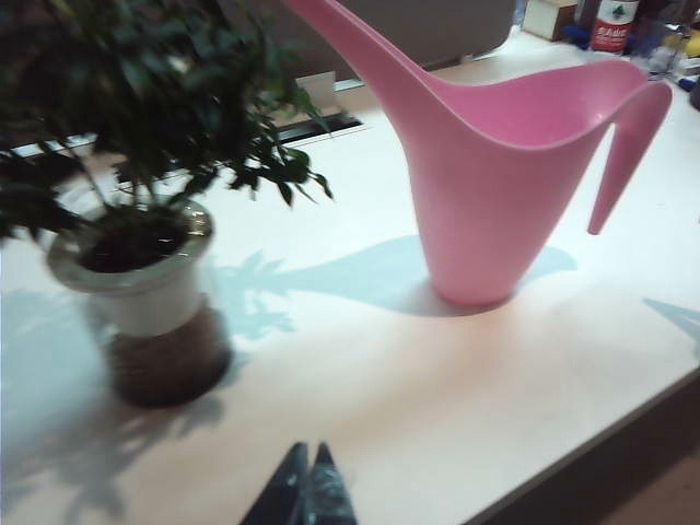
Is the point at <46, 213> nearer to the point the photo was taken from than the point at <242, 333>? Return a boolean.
True

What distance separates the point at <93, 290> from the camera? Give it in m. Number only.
0.312

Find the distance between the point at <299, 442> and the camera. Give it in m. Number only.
0.373

